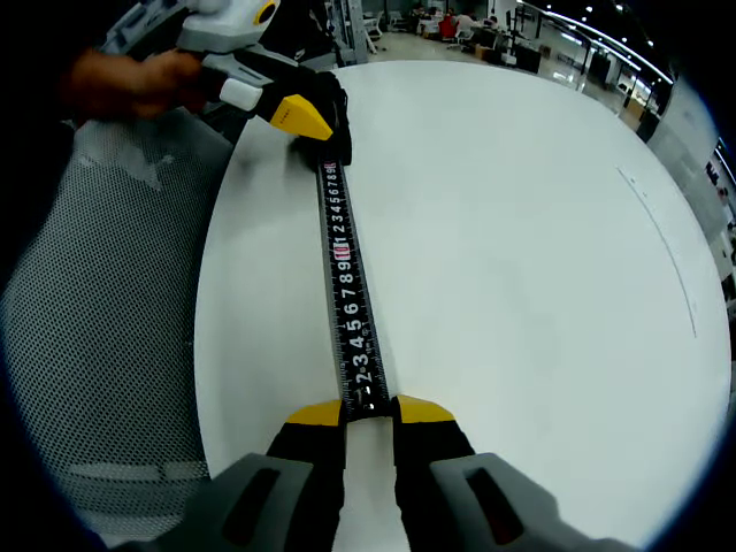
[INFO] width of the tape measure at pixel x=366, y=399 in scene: 2.2 cm
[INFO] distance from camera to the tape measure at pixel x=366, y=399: 11.0 cm
